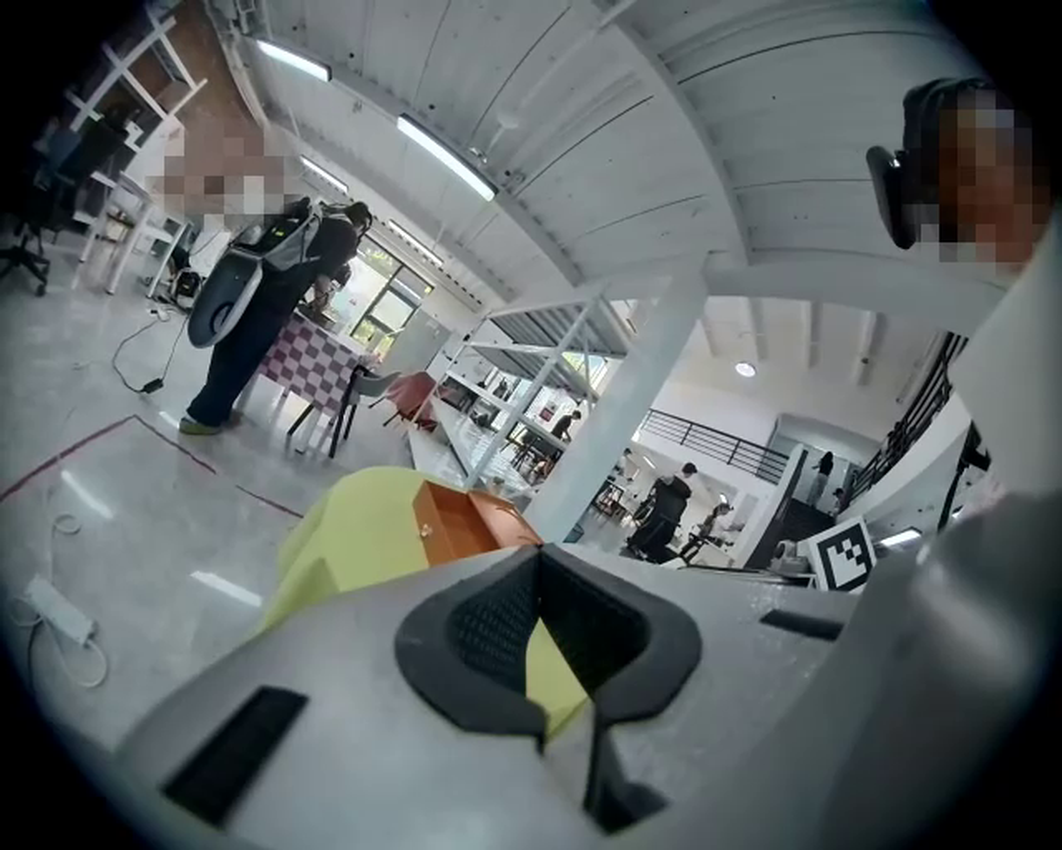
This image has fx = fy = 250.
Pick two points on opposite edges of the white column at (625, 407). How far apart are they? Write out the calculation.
True size ≈ 28.8 cm
Edges: (604, 395), (641, 417)
Apparent size = √((641 − 604)² + (417 − 395)²) = 43 px
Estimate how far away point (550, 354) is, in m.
1.474
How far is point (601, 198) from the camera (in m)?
1.771
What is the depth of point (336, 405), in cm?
132.9
